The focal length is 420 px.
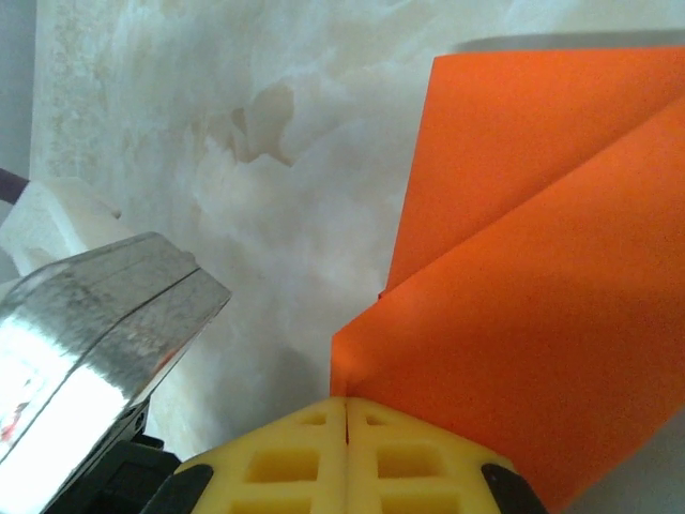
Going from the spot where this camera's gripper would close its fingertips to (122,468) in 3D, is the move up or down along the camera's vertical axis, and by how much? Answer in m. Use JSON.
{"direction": "down", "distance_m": 0.019}

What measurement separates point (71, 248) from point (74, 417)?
0.141ft

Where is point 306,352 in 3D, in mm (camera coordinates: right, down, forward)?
(-11, 28, 131)

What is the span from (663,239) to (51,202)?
0.117 meters

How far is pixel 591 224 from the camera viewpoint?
2.68 inches

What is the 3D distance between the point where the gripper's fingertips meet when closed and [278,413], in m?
0.055

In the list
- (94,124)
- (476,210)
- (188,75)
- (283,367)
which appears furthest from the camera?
(94,124)

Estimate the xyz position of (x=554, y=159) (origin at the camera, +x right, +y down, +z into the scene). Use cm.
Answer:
(3.8, -1.8, 7.4)

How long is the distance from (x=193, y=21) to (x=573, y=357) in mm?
202

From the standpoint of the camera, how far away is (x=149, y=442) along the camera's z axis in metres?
0.150

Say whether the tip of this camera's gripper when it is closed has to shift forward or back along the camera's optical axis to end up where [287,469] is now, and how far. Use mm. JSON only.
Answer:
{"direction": "back", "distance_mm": 21}

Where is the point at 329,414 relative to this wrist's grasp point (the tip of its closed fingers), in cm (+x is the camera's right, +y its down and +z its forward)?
(-0.3, -0.6, -1.2)

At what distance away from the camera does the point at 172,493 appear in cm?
5.7

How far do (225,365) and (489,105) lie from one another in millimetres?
134

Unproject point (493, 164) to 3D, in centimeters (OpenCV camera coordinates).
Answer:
(3.0, -1.9, 8.3)

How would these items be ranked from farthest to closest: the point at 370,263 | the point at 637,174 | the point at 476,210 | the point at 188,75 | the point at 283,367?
the point at 188,75 > the point at 283,367 > the point at 370,263 > the point at 476,210 > the point at 637,174

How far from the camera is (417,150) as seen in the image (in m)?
0.098

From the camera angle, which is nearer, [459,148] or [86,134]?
[459,148]

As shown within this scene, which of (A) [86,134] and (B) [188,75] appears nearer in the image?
(B) [188,75]

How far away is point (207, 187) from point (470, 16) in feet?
0.406

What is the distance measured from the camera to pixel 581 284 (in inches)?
2.73

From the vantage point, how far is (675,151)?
0.060m

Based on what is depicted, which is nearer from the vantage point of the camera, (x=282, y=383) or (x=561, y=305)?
(x=561, y=305)

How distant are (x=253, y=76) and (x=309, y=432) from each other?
128 mm

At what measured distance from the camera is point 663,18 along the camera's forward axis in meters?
0.067

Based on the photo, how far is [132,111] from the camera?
0.808ft

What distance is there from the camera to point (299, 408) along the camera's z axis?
0.133 metres
